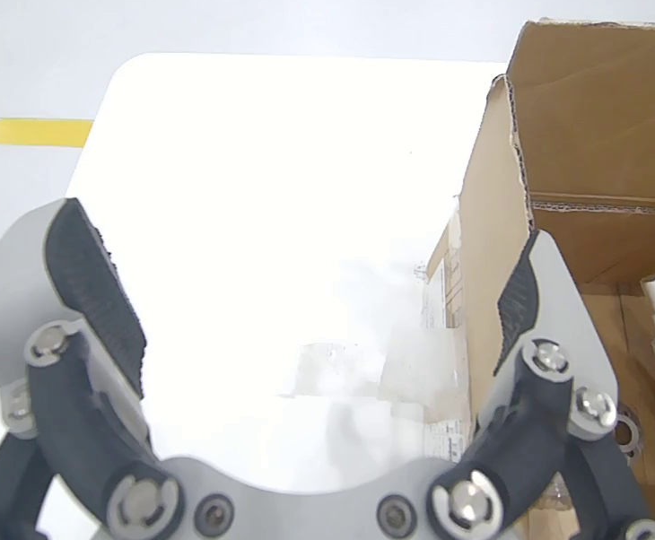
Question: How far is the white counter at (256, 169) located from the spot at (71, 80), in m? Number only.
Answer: 1.244

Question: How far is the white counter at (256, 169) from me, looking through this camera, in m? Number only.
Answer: 0.478

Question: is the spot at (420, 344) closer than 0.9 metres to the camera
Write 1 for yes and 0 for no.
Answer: 1

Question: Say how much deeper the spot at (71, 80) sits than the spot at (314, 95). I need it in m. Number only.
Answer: 0.800

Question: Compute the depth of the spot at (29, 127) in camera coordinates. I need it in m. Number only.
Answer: 1.251

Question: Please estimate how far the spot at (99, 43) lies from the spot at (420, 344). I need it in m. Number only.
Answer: 1.542

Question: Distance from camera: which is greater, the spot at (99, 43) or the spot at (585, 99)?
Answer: spot at (99, 43)

